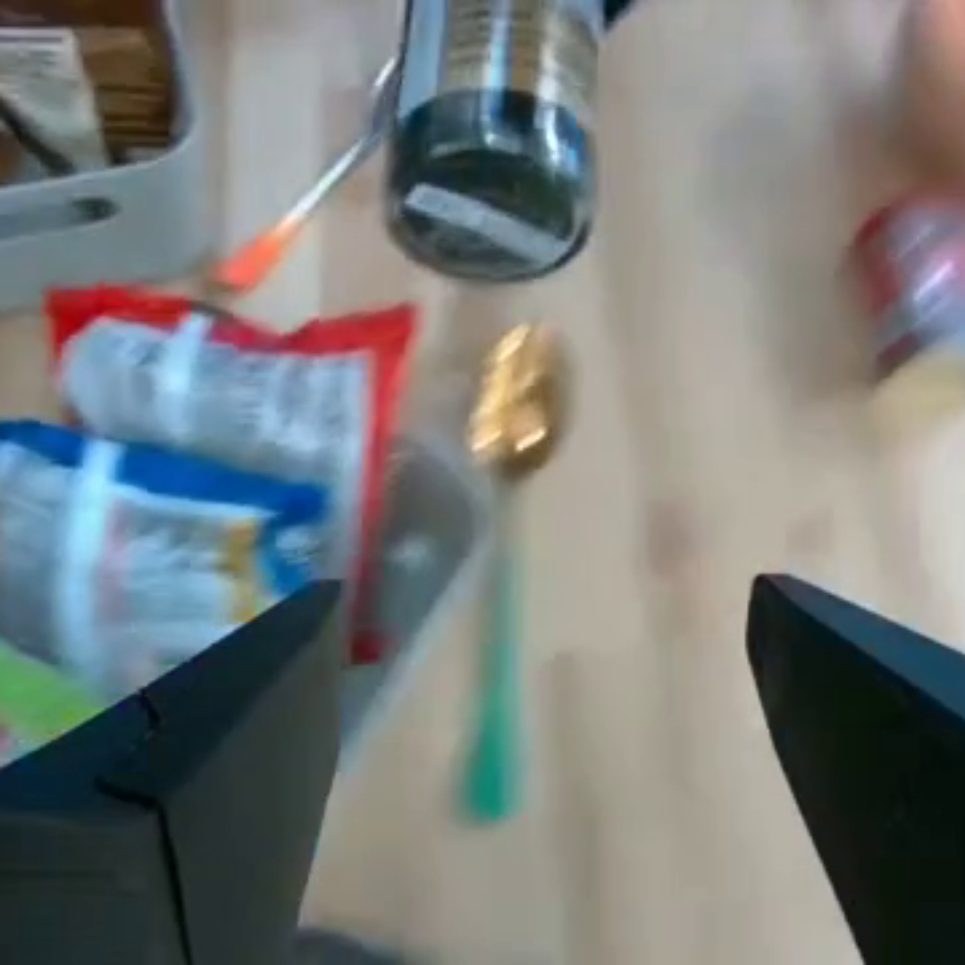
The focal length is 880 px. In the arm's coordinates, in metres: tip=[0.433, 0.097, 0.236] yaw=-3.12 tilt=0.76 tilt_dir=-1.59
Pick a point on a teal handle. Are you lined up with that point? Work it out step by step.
Teal handle: pixel (494, 759)
Going straight down, the gripper lands at: (488, 774)
Offset right in the image ≈ 0.003 m
Offset up in the image ≈ 0.005 m
Image right, in the arm's axes = (cos(yaw), sin(yaw)) = (cos(-3.12), sin(-3.12)) = (-1.000, -0.022)
Image up, in the arm's axes = (-sin(yaw), cos(yaw)) = (0.022, -1.000)
Move = offset right × image right + offset up × image up = 0.003 × (-1.000, -0.022) + 0.005 × (0.022, -1.000) = (-0.003, -0.005) m
New position = tip + move = (0.433, 0.097) + (-0.003, -0.005) = (0.430, 0.092) m
Length of the move = √((-0.003)² + (-0.005)²) = 0.006 m
Lined up (within 0.02 m)? 0.006 < 0.02, so yes
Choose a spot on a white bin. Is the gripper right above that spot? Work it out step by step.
White bin: pixel (100, 226)
Going straight down, the gripper lands at: (488, 774)
Offset right in the image ≈ -0.155 m
Offset up in the image ≈ 0.198 m
Image right, in the arm's axes = (cos(yaw), sin(yaw)) = (cos(-3.12), sin(-3.12)) = (-1.000, -0.022)
Image up, in the arm's axes = (-sin(yaw), cos(yaw)) = (0.022, -1.000)
Move = offset right × image right + offset up × image up = -0.155 × (-1.000, -0.022) + 0.198 × (0.022, -1.000) = (0.159, -0.195) m
New position = tip + move = (0.433, 0.097) + (0.159, -0.195) = (0.592, -0.098) m
Length of the move = √(0.159² + (-0.195)²) = 0.252 m
Lined up (within 0.02 m)? 0.252 ≥ 0.02, so no
